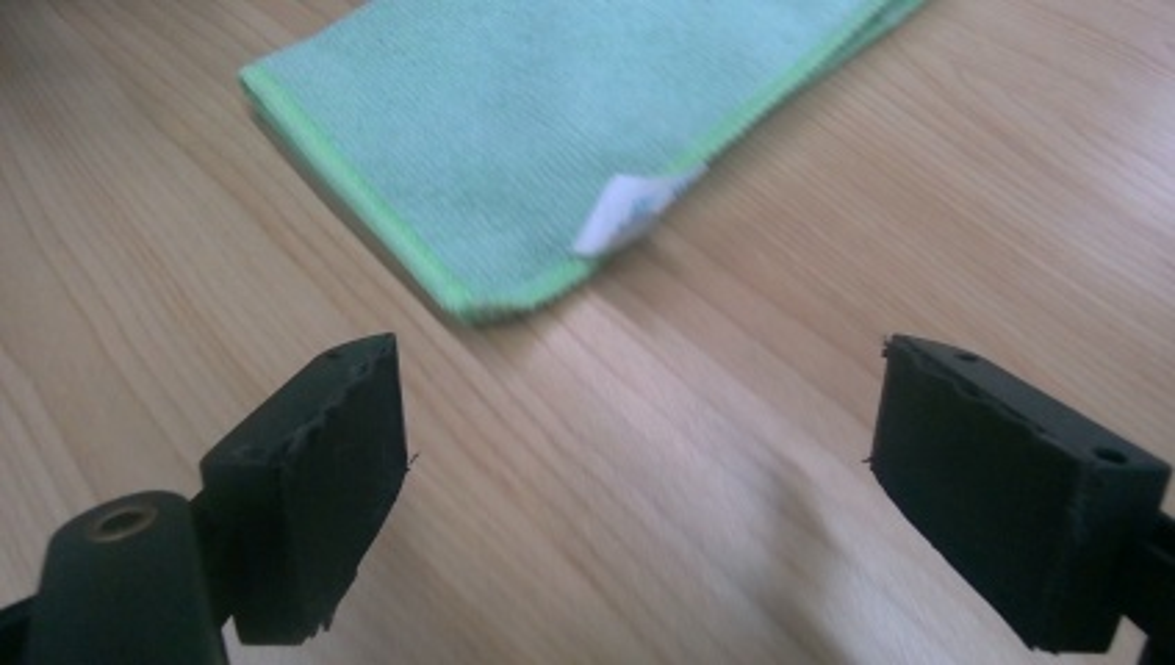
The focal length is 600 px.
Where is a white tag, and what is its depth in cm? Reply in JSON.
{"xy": [630, 211], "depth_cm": 14.6}
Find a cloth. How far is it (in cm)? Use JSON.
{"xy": [541, 126], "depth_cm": 16.8}
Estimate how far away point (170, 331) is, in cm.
15.2
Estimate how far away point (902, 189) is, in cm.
15.9
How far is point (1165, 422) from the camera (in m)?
0.128
